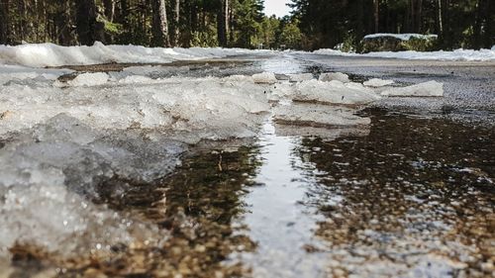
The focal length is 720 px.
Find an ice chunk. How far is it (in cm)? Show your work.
Pixel: (318, 116)
Edges: (274, 113), (369, 119)
Size in pixels = √((369 − 274)² + (119 − 113)²) = 95 px
Actual size ≈ 22.8 cm
Distance from the camera = focal length × actual size / size in pixels = 720 × 22.8 / 95 = 172.8 cm
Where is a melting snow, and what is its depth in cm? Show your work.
Pixel: (417, 90)
Edges: (381, 93), (443, 88)
Size in pixels = √((443 − 381)² + (93 − 88)²) = 62 px
Actual size ≈ 18.9 cm
Distance from the camera = focal length × actual size / size in pixels = 720 × 18.9 / 62 = 219.5 cm
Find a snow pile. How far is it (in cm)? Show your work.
Pixel: (334, 93)
Edges: (294, 90), (379, 97)
Size in pixels = √((379 − 294)² + (97 − 90)²) = 85 px
Actual size ≈ 24.4 cm
Distance from the camera = focal length × actual size / size in pixels = 720 × 24.4 / 85 = 206.7 cm
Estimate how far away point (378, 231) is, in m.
1.112
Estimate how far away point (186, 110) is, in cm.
170.3
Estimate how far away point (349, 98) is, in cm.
201.1
